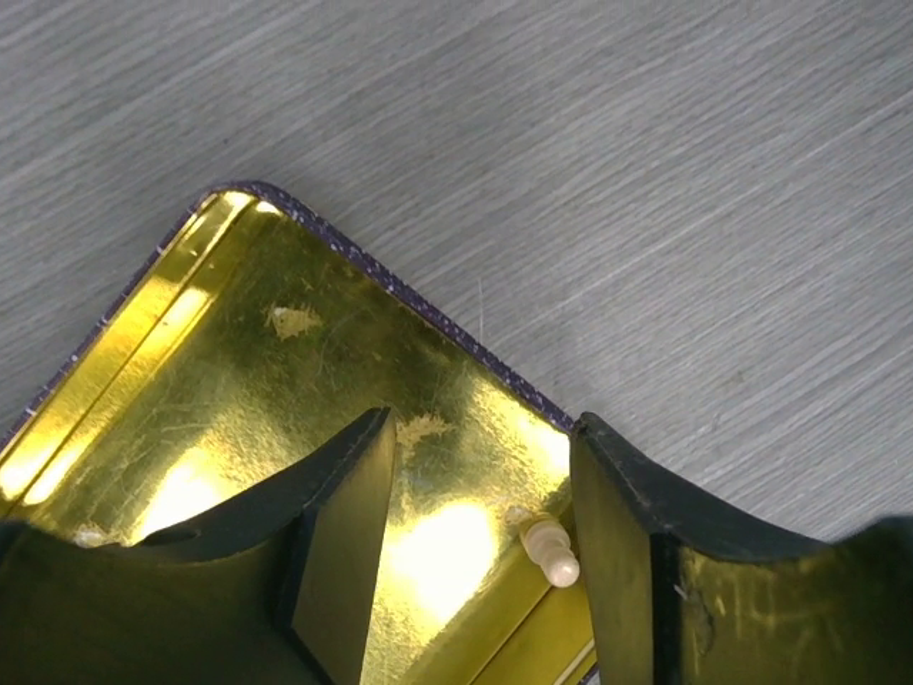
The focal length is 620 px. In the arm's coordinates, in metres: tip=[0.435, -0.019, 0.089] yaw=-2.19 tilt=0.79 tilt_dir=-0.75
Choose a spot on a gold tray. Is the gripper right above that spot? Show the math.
Gold tray: at (250, 387)
Going straight down, the gripper lands at: (455, 382)
Error right in the image ≈ -0.070 m
Error up in the image ≈ -0.001 m
Image right, in the arm's axes = (cos(yaw), sin(yaw)) = (cos(-2.19), sin(-2.19)) = (-0.580, -0.814)
Image up, in the arm's axes = (-sin(yaw), cos(yaw)) = (0.814, -0.580)
Move = error right * image right + error up * image up = -0.070 * (-0.580, -0.814) + (-0.001) * (0.814, -0.580) = (0.040, 0.058) m
New position = tip + move = (0.435, -0.019) + (0.040, 0.058) = (0.475, 0.039) m
Length of the move = sqrt(0.040^2 + 0.058^2) = 0.070 m
Lined up (within 0.02 m)? 0.070 >= 0.02, so no
